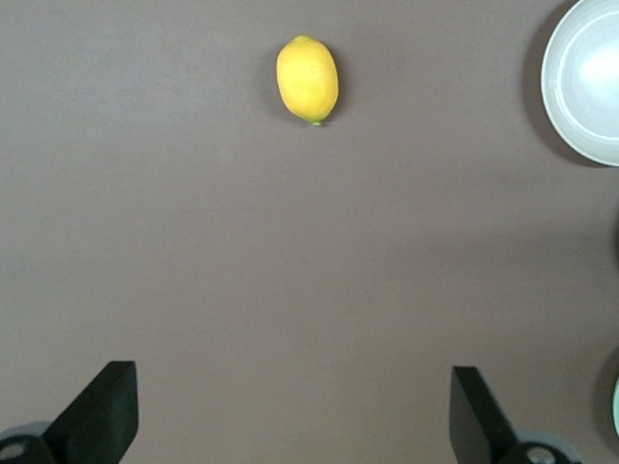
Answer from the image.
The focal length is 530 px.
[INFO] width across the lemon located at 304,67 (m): 0.060
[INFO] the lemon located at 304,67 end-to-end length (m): 0.092
